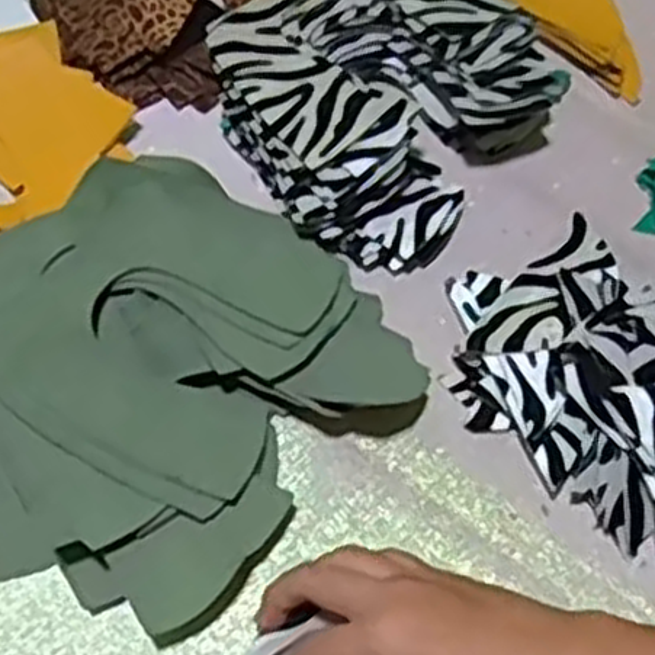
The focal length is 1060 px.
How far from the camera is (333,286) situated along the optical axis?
56.0 cm

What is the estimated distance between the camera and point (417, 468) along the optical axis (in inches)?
21.07

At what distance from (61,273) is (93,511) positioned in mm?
121

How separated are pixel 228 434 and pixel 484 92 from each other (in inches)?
8.97

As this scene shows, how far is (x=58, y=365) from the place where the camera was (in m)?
0.513

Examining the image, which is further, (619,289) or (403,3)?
(403,3)

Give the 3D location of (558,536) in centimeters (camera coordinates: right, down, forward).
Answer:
(11.4, 10.3, 52.1)

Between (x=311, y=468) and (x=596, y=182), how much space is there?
23.7 centimetres

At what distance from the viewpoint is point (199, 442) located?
51.7 cm

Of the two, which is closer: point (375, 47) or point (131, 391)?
point (131, 391)

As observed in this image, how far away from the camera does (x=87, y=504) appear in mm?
489

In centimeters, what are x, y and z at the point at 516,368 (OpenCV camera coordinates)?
(9.6, 2.1, 53.5)

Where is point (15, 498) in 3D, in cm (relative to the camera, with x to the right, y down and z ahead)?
(-14.8, 8.1, 51.3)

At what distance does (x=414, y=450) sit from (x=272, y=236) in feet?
0.453

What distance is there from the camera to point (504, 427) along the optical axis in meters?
0.540

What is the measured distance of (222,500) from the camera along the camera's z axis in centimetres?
50.4

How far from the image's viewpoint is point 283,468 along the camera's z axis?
1.767 ft

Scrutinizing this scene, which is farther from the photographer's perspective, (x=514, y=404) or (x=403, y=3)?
(x=403, y=3)

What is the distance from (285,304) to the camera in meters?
0.544

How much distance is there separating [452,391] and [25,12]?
35.4 cm

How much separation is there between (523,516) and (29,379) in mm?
248
